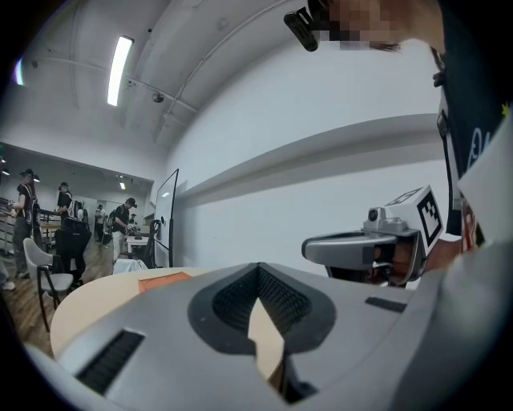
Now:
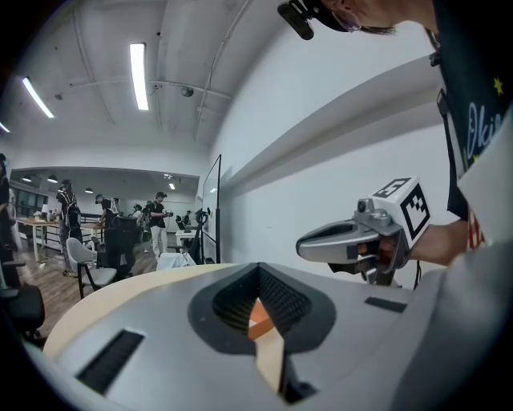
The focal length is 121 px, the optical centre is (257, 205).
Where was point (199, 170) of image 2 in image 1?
[155, 174]
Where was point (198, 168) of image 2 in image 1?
[154, 172]
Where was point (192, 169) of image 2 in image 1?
[148, 173]
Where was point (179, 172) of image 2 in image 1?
[135, 174]
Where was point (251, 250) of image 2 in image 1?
[201, 259]
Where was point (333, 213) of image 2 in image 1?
[257, 229]
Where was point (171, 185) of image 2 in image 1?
[121, 184]
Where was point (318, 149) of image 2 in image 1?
[253, 182]
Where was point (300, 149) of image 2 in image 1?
[241, 179]
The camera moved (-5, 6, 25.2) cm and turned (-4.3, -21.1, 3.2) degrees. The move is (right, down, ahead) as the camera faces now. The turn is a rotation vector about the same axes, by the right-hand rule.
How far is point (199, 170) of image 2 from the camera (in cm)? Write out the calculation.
In image 1: (155, 174)
Lens distortion: too large to triangulate
Depth by eye ≈ 294.7 cm
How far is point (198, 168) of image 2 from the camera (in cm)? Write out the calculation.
In image 1: (154, 172)
Lens distortion: too large to triangulate
Depth by eye ≈ 292.8 cm
